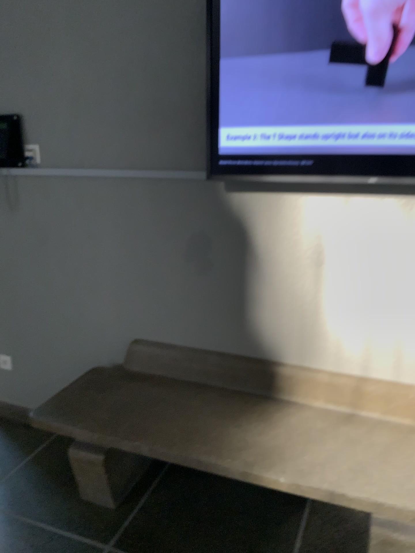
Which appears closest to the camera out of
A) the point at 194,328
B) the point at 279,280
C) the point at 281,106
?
the point at 281,106

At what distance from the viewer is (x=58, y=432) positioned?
188 centimetres

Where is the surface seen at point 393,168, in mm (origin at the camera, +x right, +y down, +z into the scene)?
(639, -368, 1616)

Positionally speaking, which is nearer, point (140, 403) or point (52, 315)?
point (140, 403)

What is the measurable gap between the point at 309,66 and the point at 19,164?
145 cm

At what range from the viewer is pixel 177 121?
6.42ft

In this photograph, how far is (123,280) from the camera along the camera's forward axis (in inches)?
89.1

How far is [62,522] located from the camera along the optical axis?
1960mm

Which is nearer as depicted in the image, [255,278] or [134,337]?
[255,278]

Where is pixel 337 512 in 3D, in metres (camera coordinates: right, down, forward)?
(0.55, 1.01, 1.99)

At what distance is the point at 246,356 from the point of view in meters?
2.10

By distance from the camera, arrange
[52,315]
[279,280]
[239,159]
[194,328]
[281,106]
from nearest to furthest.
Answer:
[281,106] < [239,159] < [279,280] < [194,328] < [52,315]

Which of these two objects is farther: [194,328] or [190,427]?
[194,328]

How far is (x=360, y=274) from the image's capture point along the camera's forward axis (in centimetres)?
183

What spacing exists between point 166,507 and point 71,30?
2111 millimetres

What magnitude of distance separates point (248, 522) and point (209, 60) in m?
1.87

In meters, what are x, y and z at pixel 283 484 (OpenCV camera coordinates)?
(0.25, 0.69, 1.54)

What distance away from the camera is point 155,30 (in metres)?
1.89

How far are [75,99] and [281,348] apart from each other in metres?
1.44

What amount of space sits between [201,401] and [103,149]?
121 centimetres

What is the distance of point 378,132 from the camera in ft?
5.26

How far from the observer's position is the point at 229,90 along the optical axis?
1766mm

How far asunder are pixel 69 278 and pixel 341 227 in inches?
53.9
